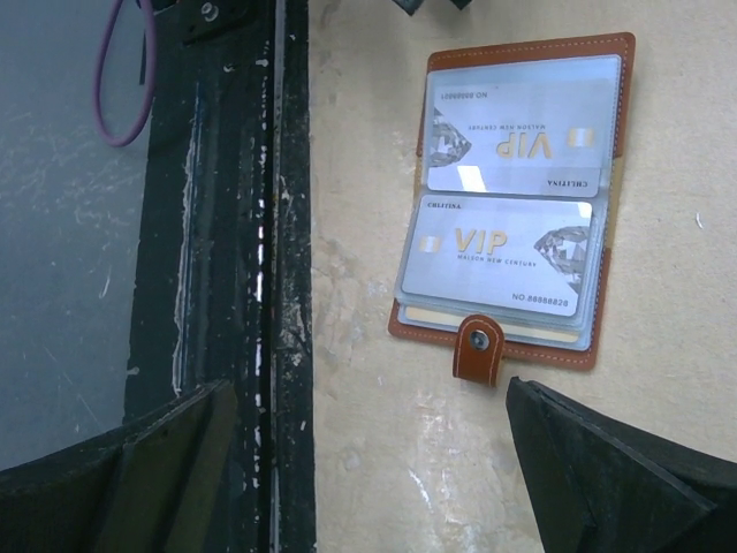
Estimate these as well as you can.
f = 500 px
camera range to point (x=57, y=139)	458 millimetres
greater camera distance (point (x=492, y=529), point (x=344, y=141))	point (x=344, y=141)
depth of point (x=575, y=83)	232 millimetres
point (x=114, y=456) camera depth	84 millimetres
estimated depth of point (x=334, y=95)	332 millimetres
range to point (x=274, y=319)	313 millimetres
3D distance between point (x=492, y=529) and point (x=274, y=319)	170 millimetres
